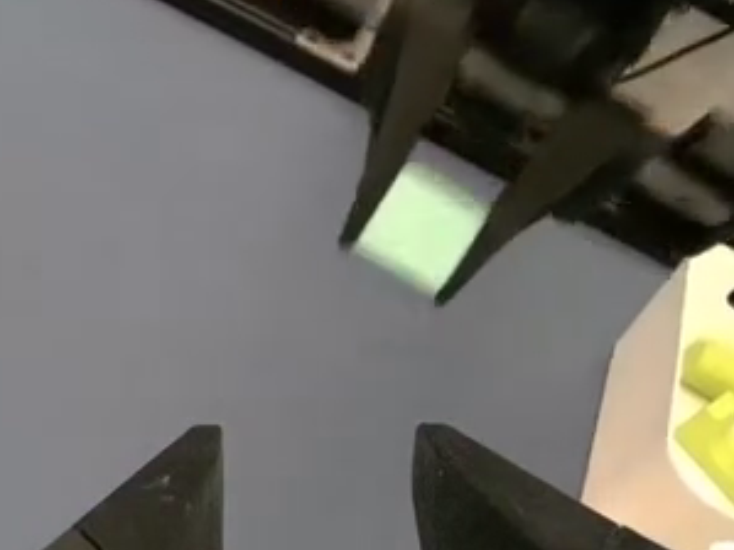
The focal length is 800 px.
**Question:** How far off is pixel [553, 3] from pixel [229, 524], in inches? Just the number.
**Answer:** 9.3

**Question:** How far off is pixel [546, 423] from pixel [74, 403], in inches? Just the number.
**Answer:** 10.1

**Question:** How far off is pixel [433, 30] from pixel [11, 470], in inches? Just the number.
**Answer:** 9.3

**Question:** From this vantage point, how far off is pixel [251, 477], in inches? Just the number.
**Answer:** 14.1

**Question:** What is the depth value of pixel [433, 30], in inches? Just the number.
**Answer:** 10.6

**Question:** Camera-to-pixel [74, 403] range, in inches? Just the number.
**Answer:** 13.6

**Question:** Along the viewing direction, how far away is pixel [553, 3], in inches? Just the number.
**Answer:** 10.7

**Question:** For this image, determine the depth of pixel [546, 423]. Give it in inches. Just the number.
**Answer:** 17.9

